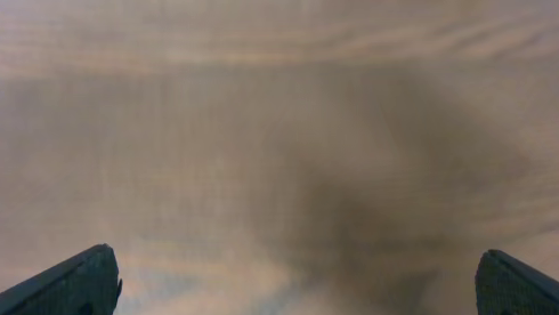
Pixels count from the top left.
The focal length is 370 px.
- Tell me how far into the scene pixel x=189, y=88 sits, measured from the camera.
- 12.5in
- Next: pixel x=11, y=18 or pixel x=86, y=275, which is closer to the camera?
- pixel x=86, y=275
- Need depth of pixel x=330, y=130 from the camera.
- 11.5in
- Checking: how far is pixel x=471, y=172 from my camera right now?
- 10.6in
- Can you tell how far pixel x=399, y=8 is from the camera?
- 13.7in
